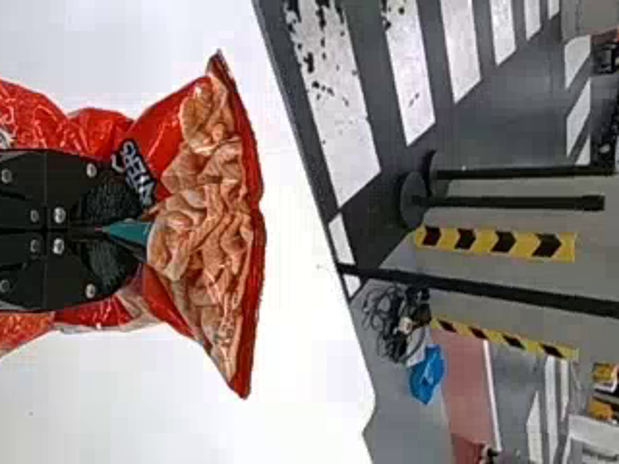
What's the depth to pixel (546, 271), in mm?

2132 millimeters

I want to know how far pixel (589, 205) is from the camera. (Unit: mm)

1901 millimeters

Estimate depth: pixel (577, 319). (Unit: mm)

2173 millimeters

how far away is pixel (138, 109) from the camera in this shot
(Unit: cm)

36.8 centimeters

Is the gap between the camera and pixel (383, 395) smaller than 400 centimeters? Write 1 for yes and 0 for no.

1

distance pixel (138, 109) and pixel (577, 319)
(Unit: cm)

238.9 centimeters

